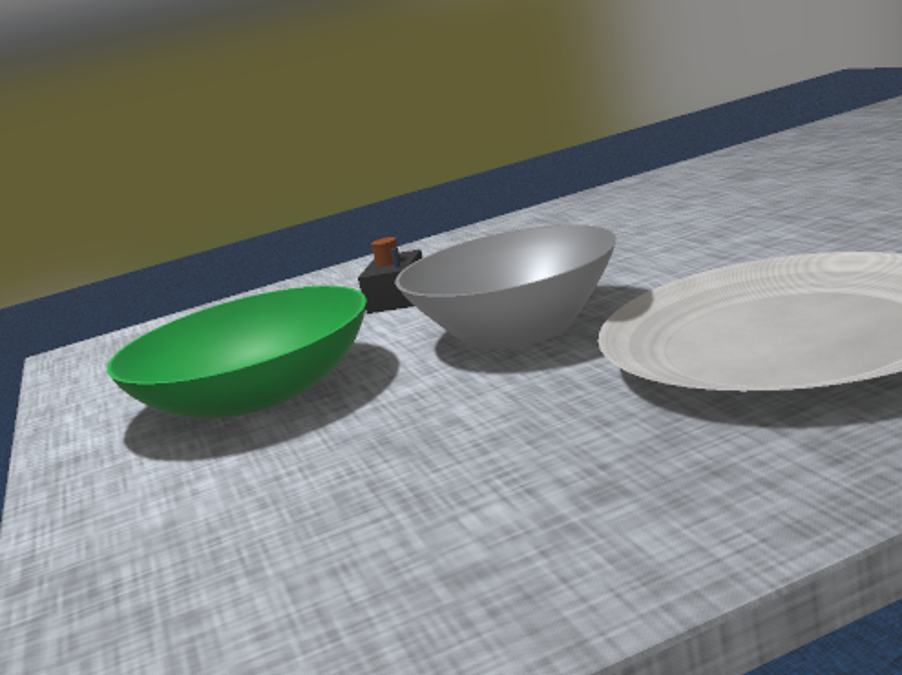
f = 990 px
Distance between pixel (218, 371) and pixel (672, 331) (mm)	354 millimetres
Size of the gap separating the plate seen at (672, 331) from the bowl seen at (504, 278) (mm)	27 millimetres
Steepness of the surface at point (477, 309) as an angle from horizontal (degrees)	58°
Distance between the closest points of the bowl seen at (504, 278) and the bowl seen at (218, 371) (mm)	25 millimetres
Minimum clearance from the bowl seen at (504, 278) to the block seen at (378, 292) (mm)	65 millimetres
